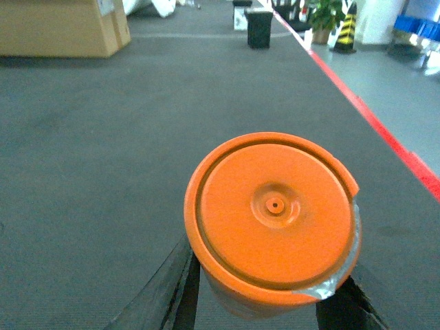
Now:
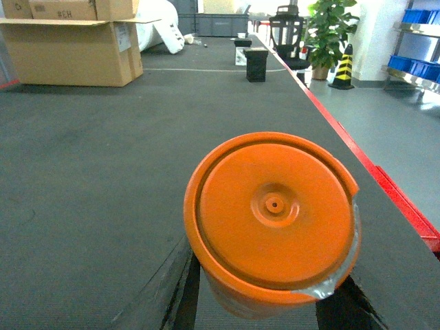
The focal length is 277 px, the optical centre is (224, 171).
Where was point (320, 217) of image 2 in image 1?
moved
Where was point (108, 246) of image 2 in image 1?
[96, 273]
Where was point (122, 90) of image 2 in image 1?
[108, 62]
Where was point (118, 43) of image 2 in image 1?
[99, 5]
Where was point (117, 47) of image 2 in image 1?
[98, 10]
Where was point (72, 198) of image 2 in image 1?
[50, 205]
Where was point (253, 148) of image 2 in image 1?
moved
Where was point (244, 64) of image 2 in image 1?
[244, 28]
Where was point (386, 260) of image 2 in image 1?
out of view
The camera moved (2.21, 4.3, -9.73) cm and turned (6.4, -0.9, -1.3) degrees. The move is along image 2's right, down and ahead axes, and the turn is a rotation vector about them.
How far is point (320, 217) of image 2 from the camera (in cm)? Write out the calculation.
In image 1: it moved, so can't triangulate
Depth by eye ~ 6.8 cm
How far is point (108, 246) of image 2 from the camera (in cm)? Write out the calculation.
In image 1: (96, 273)
Lens distortion: small
Without the rotation = (96, 273) rotated by (-6.4, 0.9, 1.3) degrees = (92, 306)
Disparity in y = 306 - 246 = 60 px
Pixels from centre = 306 - 171 = 135 px
Depth = (focal length * move down - pixels from centre * move ahead) / disparity = (277 * 4.3 - 135 * (-9.73)) / 60 = (1191.1 - (-1313.55)) / 60 = 2504.65 / 60 = 41.7 cm
